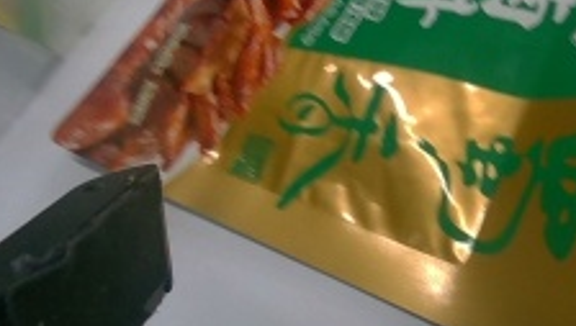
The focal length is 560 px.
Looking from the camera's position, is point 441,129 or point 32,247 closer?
point 32,247

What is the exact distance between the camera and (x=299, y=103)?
17.0 cm

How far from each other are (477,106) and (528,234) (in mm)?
37

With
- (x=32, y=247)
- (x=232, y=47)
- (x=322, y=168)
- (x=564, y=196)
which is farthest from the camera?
(x=232, y=47)

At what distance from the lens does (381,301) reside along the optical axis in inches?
5.36

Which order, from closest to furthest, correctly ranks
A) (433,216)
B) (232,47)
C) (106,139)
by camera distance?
(433,216) → (232,47) → (106,139)

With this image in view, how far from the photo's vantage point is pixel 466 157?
0.13 meters

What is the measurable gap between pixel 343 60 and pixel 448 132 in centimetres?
4.5

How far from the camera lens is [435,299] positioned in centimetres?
12.3

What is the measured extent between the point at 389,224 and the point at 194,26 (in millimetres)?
124

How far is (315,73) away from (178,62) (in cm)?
6.7

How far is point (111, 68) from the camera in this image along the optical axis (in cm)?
24.9

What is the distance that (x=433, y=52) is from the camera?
0.487 feet

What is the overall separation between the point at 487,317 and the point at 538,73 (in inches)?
2.36

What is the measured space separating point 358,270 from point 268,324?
31 millimetres

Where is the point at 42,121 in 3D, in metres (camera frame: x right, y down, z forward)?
(-0.109, -0.019, 0.275)

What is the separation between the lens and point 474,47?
0.14 metres

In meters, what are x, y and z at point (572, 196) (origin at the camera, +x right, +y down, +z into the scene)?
(0.059, 0.007, 0.109)

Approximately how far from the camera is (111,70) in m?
0.25

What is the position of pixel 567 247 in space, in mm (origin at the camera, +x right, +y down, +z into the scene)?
(56, 17, 106)

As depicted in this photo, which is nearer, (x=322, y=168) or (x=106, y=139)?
(x=322, y=168)

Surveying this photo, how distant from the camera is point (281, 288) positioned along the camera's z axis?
0.513 feet

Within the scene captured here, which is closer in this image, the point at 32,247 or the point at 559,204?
the point at 32,247
